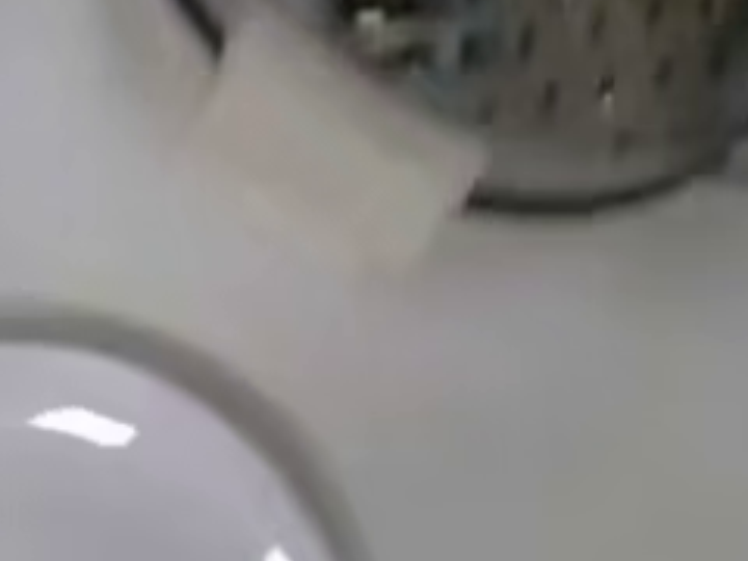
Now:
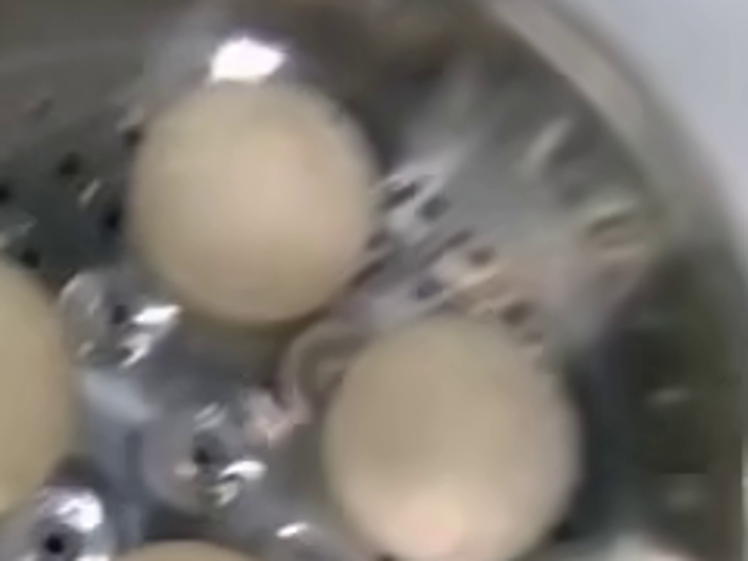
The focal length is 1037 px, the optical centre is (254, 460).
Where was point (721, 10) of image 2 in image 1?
out of view
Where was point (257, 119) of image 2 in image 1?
out of view
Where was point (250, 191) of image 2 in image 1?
out of view
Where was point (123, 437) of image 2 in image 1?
out of view
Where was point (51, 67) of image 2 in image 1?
out of view
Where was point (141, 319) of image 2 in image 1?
out of view
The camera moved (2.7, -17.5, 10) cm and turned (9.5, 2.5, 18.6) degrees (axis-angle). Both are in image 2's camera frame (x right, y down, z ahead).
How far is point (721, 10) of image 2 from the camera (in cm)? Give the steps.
Same point in image 1: out of view, so can't triangulate
Depth by eye ≈ 59.8 cm
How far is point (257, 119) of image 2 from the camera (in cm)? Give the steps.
Same point in image 1: out of view, so can't triangulate
Depth by eye ≈ 29.7 cm
